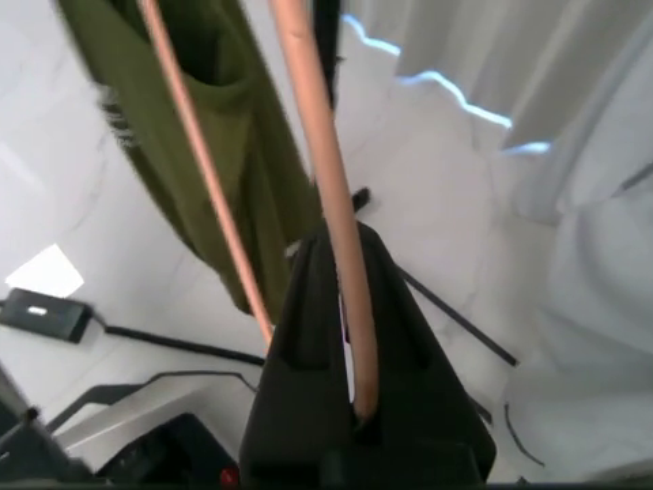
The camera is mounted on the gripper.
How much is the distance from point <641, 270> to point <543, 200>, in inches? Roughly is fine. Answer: 10 inches
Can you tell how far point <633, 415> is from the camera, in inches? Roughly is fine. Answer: 19 inches
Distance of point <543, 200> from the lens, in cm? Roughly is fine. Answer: 67 centimetres
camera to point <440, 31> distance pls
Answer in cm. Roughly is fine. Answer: 132 centimetres
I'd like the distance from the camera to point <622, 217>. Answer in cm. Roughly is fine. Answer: 46 centimetres
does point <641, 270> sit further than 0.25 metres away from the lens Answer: yes
